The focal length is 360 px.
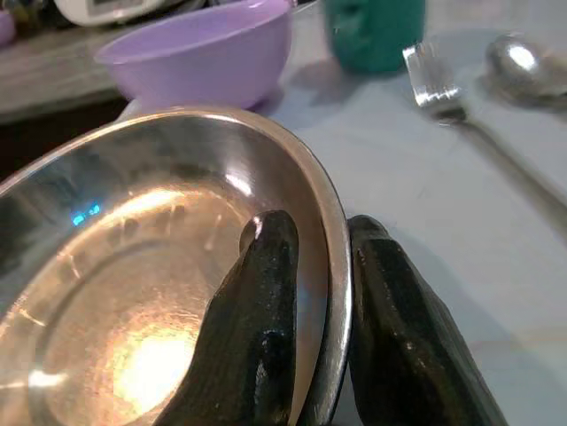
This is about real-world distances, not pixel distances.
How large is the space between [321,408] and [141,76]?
0.198 m

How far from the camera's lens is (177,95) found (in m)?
0.210

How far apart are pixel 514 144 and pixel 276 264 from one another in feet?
0.466

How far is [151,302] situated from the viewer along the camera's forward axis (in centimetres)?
13.3

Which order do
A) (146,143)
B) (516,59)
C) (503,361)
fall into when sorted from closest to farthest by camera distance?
(503,361) → (146,143) → (516,59)

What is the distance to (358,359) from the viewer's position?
0.226ft

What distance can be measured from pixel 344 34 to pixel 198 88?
0.106m

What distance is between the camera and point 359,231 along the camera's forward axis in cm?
8.6

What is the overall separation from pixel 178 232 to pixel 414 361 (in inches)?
4.61

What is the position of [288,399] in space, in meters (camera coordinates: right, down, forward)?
(0.001, 0.034, 0.064)

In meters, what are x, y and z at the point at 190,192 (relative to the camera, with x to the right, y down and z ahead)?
(-0.042, -0.007, 0.162)

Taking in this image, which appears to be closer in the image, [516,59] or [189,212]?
[189,212]

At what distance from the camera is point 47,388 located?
0.124 metres

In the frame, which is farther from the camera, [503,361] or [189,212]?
[189,212]

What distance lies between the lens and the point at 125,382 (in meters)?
0.115

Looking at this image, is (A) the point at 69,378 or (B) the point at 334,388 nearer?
(B) the point at 334,388

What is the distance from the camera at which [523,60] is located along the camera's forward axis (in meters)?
0.196

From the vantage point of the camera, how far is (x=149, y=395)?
0.358 ft

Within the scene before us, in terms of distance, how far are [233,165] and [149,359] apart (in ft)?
0.249

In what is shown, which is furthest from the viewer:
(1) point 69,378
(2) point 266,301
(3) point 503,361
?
(1) point 69,378

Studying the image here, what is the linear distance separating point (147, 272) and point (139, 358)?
3.6cm

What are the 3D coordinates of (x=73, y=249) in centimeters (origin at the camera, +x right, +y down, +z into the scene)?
(-9.6, 2.0, 16.4)

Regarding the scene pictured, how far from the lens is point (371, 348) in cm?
6.5
